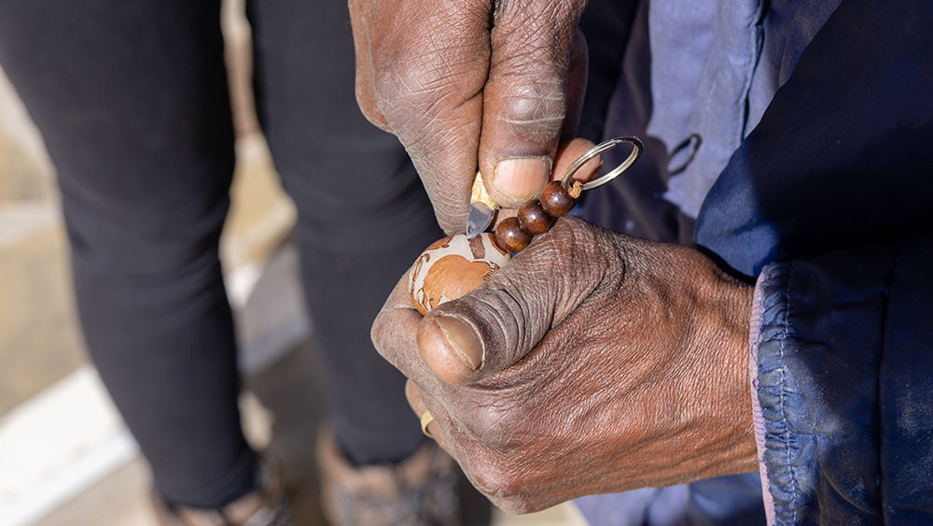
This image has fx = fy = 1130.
1. Tell me the distance from the viewpoint to the string of beads at x=536, y=216. Report lengths in inches. A rough figure will do. Digits only.
13
2. How far is the carving knife at x=480, y=208 away from the carved nut at x=452, y=269 in inches? A rough figure will do. Digits only.
1
3. Estimate depth: the keychain at x=508, y=237. Report lengths in inches. A rough figure will do. Digits only.
13
